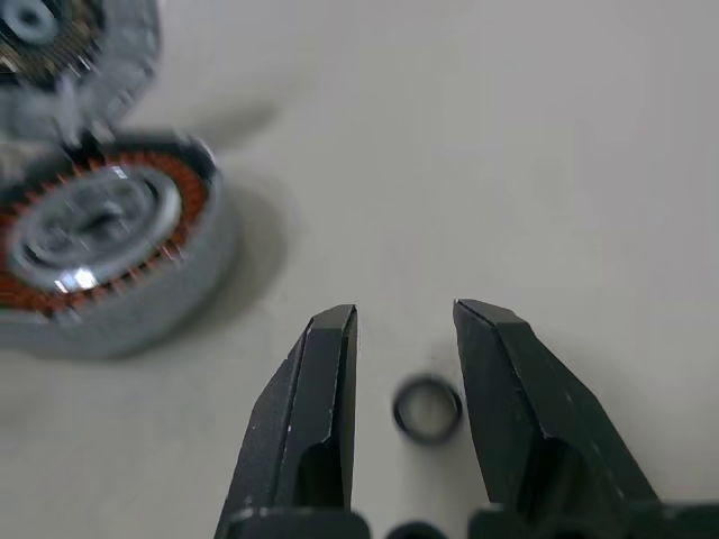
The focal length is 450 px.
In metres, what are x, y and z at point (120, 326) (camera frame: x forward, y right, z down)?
(0.139, -0.073, 0.018)

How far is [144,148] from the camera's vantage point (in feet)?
0.590

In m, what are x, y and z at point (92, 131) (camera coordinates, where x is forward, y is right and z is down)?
(0.178, -0.106, -0.055)

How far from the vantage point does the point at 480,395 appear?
0.272ft

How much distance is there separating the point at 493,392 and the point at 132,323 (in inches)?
4.51

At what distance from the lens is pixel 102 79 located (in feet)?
0.584

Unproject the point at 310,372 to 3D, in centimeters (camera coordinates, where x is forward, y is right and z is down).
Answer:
(7.1, -0.7, 1.7)

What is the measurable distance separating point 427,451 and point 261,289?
0.083m

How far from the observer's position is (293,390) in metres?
0.069

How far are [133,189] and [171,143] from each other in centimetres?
2.6

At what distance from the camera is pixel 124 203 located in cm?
16.1

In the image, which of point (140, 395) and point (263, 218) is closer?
point (140, 395)

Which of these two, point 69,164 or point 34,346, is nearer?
point 34,346

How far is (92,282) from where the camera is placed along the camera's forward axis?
139 millimetres

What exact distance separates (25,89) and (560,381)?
0.683ft

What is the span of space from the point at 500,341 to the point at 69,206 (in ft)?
0.527

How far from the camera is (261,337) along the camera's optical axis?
0.506 ft

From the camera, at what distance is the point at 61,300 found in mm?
136

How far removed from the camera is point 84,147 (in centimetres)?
17.9

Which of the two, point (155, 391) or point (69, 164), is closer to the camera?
point (155, 391)
